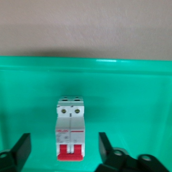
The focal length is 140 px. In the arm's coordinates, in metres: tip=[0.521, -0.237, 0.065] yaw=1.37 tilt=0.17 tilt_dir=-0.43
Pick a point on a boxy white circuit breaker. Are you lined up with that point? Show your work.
Boxy white circuit breaker: pixel (70, 131)
Spot straight below the gripper: (64, 135)
Error right in the image ≈ 0.007 m
Error up in the image ≈ 0.006 m
Image right, in the arm's axes = (cos(yaw), sin(yaw)) = (cos(1.37), sin(1.37)) = (0.199, 0.980)
Image up, in the arm's axes = (-sin(yaw), cos(yaw)) = (-0.980, 0.199)
Move = error right · image right + error up · image up = 0.007 · (0.199, 0.980) + 0.006 · (-0.980, 0.199) = (-0.004, 0.008) m
New position = tip + move = (0.521, -0.237) + (-0.004, 0.008) = (0.517, -0.229) m
Length of the move = √((-0.004)² + 0.008²) = 0.009 m
Lined up (within 0.02 m)? 0.009 < 0.02, so yes
